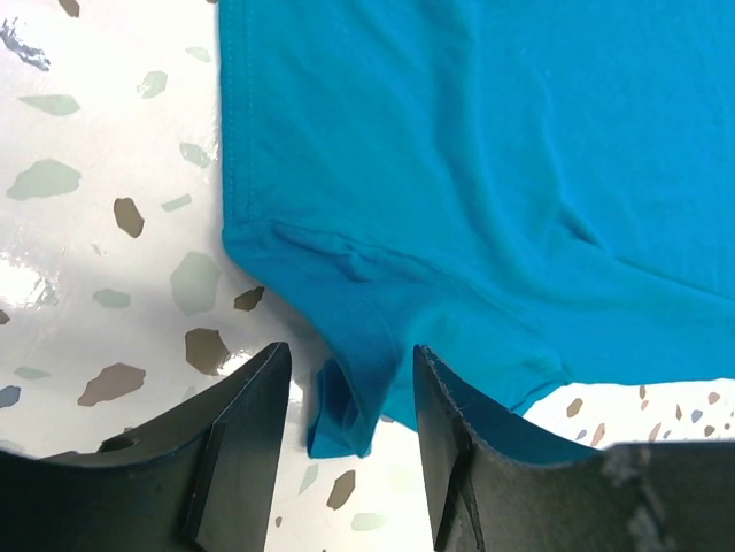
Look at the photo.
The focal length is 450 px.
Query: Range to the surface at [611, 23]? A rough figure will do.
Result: The surface at [611, 23] sits about 25cm away.
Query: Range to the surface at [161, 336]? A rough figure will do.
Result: The surface at [161, 336] sits about 17cm away.
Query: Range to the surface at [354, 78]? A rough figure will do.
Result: The surface at [354, 78] sits about 18cm away.
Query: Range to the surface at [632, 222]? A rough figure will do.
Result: The surface at [632, 222] sits about 28cm away.
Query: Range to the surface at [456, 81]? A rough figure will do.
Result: The surface at [456, 81] sits about 20cm away.
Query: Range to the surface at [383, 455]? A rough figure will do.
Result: The surface at [383, 455] sits about 22cm away.
